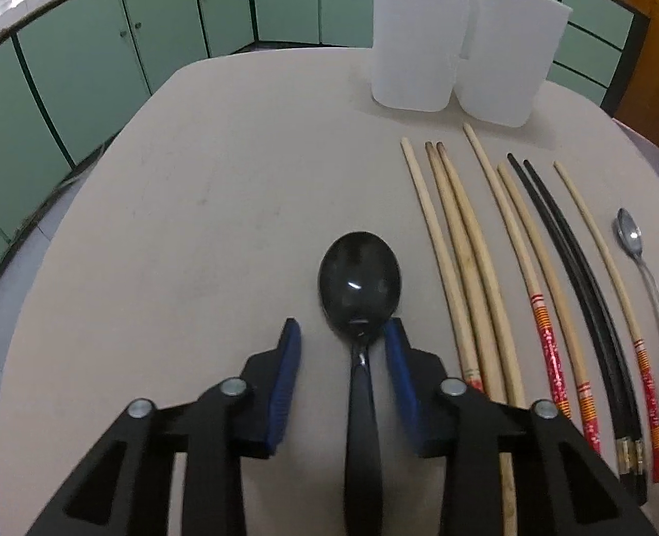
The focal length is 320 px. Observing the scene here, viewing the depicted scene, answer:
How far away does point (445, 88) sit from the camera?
20.6 centimetres

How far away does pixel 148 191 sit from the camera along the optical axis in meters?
0.184

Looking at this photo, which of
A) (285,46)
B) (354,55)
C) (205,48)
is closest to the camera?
(354,55)

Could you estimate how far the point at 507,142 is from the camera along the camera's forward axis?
0.669 feet

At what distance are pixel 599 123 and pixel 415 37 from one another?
270 mm

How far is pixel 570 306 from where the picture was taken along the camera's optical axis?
129mm

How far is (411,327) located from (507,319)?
4.5 centimetres

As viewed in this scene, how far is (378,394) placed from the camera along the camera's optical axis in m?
0.115

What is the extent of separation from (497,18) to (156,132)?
0.283 metres

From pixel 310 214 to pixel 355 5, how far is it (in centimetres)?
170.1

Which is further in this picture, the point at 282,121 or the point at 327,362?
the point at 282,121

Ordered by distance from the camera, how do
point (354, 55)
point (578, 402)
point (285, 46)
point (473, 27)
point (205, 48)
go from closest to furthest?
point (578, 402) → point (473, 27) → point (354, 55) → point (205, 48) → point (285, 46)

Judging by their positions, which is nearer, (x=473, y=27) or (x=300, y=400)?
(x=300, y=400)

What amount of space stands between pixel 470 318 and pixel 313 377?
74 mm

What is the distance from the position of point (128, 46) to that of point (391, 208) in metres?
1.457

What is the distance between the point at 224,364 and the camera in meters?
0.124

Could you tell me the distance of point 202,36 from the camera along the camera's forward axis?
48.86 inches

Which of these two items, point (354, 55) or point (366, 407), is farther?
point (354, 55)

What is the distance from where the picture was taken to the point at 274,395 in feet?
0.263

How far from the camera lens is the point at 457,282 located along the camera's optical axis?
13.9cm

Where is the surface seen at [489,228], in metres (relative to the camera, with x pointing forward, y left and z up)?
(0.157, -0.088, 0.021)

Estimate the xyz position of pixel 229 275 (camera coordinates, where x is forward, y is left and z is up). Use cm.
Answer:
(14.7, 4.8, -0.4)

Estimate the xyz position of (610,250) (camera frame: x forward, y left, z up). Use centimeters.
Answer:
(14.6, -18.4, 0.9)
